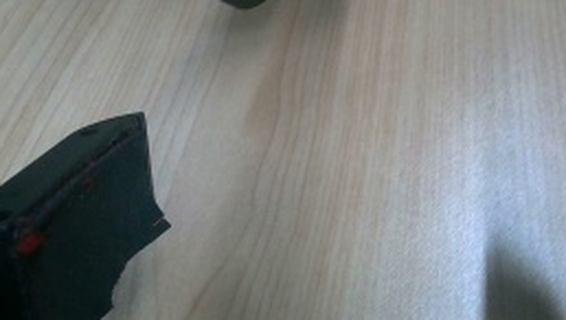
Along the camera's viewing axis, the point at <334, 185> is 12 centimetres out.
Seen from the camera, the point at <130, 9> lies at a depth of 16 centimetres.
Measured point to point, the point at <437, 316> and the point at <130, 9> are 13 centimetres apart.
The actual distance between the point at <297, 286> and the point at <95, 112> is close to 8 centimetres.
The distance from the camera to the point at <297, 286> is 11 centimetres.
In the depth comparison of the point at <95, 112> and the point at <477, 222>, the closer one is the point at <477, 222>.
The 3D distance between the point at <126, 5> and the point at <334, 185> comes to 9 centimetres.
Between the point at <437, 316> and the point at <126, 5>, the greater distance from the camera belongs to the point at <126, 5>.
